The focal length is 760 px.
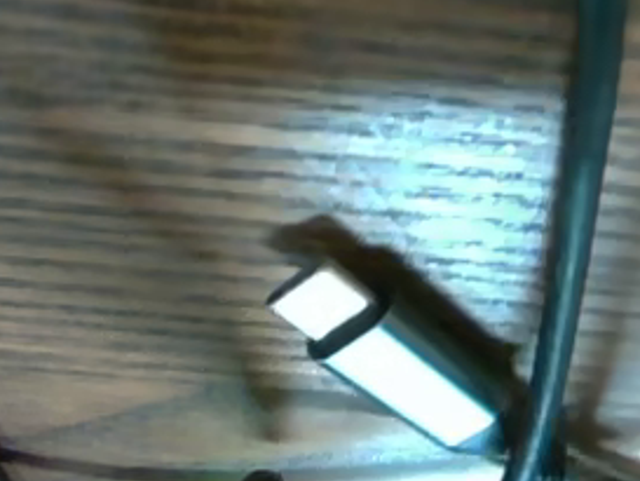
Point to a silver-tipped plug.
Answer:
(383, 353)

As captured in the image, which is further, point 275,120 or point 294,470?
point 294,470

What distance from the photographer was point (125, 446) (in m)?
0.108

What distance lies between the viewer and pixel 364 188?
0.220 ft

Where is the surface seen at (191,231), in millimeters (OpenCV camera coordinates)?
(-12, -1, 75)

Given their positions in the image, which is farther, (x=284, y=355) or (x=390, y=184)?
(x=284, y=355)

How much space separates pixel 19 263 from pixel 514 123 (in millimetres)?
52

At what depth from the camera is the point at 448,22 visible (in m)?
0.054

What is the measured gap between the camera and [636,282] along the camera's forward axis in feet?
0.236

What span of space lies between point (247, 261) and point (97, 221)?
0.014 meters

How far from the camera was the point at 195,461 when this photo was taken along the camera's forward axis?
0.109m

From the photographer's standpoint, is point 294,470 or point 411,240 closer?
point 411,240

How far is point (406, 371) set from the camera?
0.260 ft

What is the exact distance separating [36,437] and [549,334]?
72mm

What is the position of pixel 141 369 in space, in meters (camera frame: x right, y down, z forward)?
(-0.021, 0.015, 0.094)

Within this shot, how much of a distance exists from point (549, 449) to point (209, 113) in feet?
0.202

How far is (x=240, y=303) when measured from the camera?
0.268ft

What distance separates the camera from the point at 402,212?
69mm
